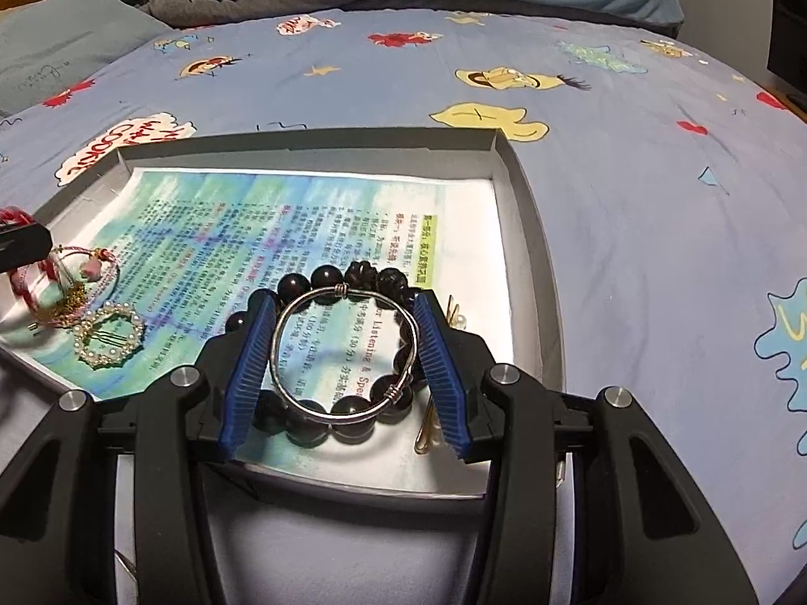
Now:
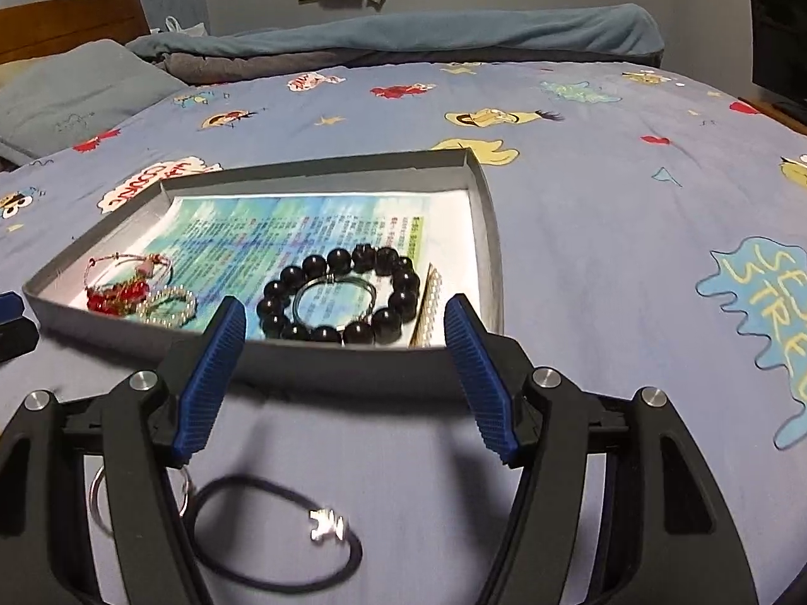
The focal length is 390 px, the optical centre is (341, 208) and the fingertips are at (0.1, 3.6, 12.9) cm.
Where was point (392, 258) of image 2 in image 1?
[400, 288]
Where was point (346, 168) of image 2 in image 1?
[341, 142]
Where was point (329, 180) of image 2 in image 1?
[319, 157]
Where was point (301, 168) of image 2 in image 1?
[286, 139]
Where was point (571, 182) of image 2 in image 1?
[611, 174]
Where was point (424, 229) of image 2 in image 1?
[438, 234]
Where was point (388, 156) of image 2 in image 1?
[395, 131]
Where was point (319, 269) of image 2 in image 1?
[299, 292]
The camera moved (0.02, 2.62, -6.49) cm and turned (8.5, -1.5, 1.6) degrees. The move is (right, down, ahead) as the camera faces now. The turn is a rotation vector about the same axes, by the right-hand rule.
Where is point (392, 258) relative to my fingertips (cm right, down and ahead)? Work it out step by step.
Match in image 1: (400, 288)
Lens distortion: small
Without the rotation = (400, 288) rotated by (-8.5, 1.5, -1.6) degrees = (416, 349)
Parallax in y = 349 - 258 = 91 px
Pixels from centre = 349 - 208 = 141 px
Depth = (focal length · move down - pixels from centre · move ahead) / parallax = (390 · 2.62 - 141 · (-6.49)) / 91 = (1021.8 - (-915.09)) / 91 = 1936.89 / 91 = 21.3 cm
Right of the camera = (x - centre x) · depth / focal length = (392 - 341) · 21.3 / 390 = 2.8 cm
Down from the camera = (y - centre y) · depth / focal length = (258 - 208) · 21.3 / 390 = 2.7 cm
Offset = (right, down, depth) - fingertips = (2.8, 2.7, 21.3) - (0.1, 3.6, 12.9) = (2.7, -0.9, 8.4) cm
Between the fingers? no
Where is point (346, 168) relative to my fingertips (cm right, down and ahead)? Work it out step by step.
Match in image 1: (341, 142)
Lens distortion: small
Without the rotation = (341, 142) rotated by (-8.5, 1.5, -1.6) degrees = (350, 200)
Parallax in y = 200 - 168 = 32 px
Pixels from centre = 200 - 208 = -8 px
Depth = (focal length · move down - pixels from centre · move ahead) / parallax = (390 · 2.62 - (-8) · (-6.49)) / 32 = (1021.8 - 51.92) / 32 = 969.88 / 32 = 30.3 cm
Right of the camera = (x - centre x) · depth / focal length = (346 - 341) · 30.3 / 390 = 0.4 cm
Down from the camera = (y - centre y) · depth / focal length = (168 - 208) · 30.3 / 390 = -3.1 cm
Offset = (right, down, depth) - fingertips = (0.4, -3.1, 30.3) - (0.1, 3.6, 12.9) = (0.3, -6.7, 17.4) cm
Between the fingers? no
